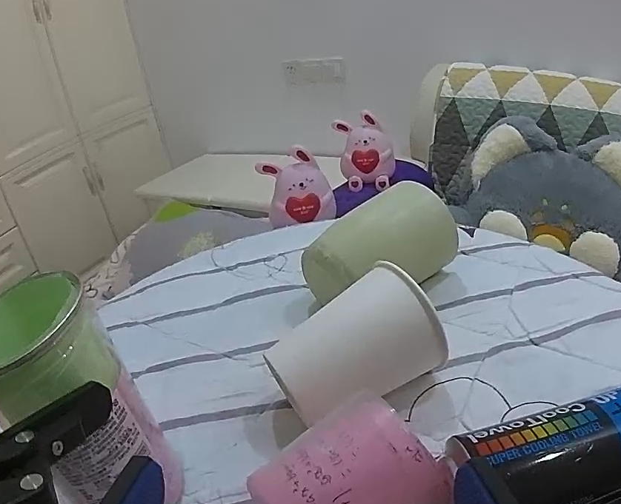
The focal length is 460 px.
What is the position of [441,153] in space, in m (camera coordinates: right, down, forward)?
(0.299, -0.237, 1.021)

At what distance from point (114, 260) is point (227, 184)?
49.7 centimetres

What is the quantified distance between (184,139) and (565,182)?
65.55 inches

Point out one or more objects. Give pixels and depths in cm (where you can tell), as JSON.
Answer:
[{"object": "pink cup", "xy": [353, 491], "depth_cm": 15.8}, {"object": "pale green cup", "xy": [382, 254]}, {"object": "white cup", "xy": [360, 350], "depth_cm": 23.6}]

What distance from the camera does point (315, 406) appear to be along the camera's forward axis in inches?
8.97

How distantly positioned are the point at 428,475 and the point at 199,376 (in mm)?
195

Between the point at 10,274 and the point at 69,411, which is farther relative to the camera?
the point at 10,274

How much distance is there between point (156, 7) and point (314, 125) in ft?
3.027

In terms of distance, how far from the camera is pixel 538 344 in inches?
11.01

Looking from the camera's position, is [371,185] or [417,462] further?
[371,185]

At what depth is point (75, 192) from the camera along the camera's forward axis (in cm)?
180.9

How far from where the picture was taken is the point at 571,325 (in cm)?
28.9

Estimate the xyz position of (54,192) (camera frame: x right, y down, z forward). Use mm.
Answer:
(-1078, -300, 1731)

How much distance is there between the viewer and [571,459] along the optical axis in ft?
0.456

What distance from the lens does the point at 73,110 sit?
1.727m

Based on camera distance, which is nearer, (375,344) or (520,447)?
(520,447)

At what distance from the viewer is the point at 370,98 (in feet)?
4.424

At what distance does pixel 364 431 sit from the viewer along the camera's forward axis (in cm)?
17.3
